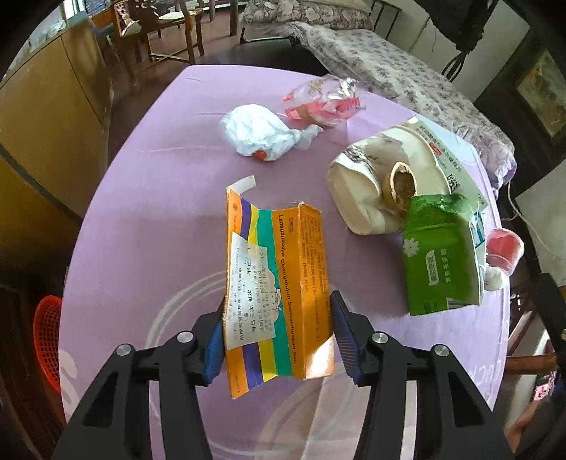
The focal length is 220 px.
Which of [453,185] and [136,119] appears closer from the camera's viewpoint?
[453,185]

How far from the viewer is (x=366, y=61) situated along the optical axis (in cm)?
56.8

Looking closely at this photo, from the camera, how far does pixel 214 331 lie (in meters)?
0.080

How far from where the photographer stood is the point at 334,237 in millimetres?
149

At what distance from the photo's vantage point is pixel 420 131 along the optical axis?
0.487 feet

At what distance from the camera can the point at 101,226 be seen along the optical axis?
5.15 inches

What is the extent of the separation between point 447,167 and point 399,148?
0.050 m

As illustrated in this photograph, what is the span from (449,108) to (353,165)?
97.3 centimetres

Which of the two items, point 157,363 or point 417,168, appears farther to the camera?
point 417,168

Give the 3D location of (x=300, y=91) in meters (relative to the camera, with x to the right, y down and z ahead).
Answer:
(0.014, -0.128, 0.155)

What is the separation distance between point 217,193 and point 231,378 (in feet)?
0.398

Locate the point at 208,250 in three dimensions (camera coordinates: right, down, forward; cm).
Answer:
(-4.9, 0.6, 13.7)

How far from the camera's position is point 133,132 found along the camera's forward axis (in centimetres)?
16.4

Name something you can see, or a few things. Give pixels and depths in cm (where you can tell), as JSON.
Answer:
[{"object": "purple table", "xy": [152, 219], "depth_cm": 13.8}, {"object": "crumpled paper cup", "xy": [364, 191], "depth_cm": 12.8}, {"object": "orange medicine box", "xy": [279, 276], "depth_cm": 11.1}, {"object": "pink wrapper", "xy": [322, 103], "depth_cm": 14.7}, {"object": "white plastic wad", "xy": [258, 134], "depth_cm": 14.7}, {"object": "red basket", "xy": [48, 340]}]

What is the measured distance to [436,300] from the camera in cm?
11.0

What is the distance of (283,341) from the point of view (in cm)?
9.9

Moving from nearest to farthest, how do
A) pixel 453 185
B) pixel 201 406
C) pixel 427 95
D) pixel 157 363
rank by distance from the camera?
1. pixel 157 363
2. pixel 201 406
3. pixel 453 185
4. pixel 427 95
